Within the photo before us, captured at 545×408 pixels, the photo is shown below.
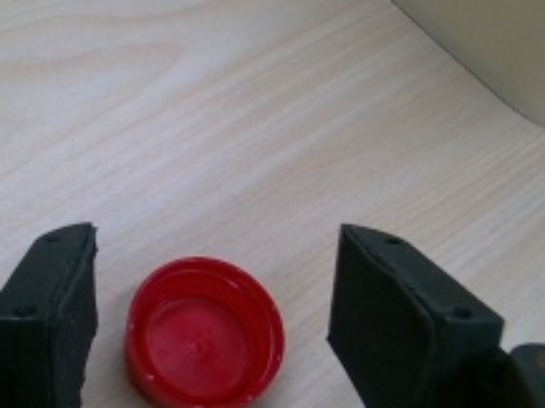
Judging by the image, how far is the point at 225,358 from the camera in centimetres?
11.8

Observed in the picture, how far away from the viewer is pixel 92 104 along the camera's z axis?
5.78 inches

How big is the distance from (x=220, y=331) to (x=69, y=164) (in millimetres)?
57

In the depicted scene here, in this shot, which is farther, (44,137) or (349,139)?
(349,139)

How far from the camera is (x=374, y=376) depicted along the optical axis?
0.090m

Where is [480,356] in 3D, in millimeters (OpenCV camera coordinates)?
(27, 20, 77)

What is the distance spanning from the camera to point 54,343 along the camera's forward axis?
68 mm

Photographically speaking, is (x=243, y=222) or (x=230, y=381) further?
(x=243, y=222)

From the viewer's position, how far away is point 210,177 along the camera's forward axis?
0.146 m

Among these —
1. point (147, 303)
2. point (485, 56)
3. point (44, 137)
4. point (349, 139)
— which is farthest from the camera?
point (485, 56)

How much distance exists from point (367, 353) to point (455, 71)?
0.138 metres

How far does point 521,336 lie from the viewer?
0.151m

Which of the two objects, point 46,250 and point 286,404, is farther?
point 286,404

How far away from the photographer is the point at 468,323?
7.6 cm

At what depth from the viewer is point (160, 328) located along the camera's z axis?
0.115 m

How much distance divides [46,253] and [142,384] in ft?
0.122

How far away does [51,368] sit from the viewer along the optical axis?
2.66 inches

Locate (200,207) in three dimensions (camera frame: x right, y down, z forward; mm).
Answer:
(-19, 1, 140)

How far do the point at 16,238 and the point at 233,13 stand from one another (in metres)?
0.107

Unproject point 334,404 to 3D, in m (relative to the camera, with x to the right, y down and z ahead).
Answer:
(0.013, 0.045, 0.123)

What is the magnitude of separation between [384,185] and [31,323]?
118 millimetres

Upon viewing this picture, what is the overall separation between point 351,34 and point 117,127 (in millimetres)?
93

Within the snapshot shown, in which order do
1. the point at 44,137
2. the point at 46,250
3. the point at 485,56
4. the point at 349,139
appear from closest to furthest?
1. the point at 46,250
2. the point at 44,137
3. the point at 349,139
4. the point at 485,56
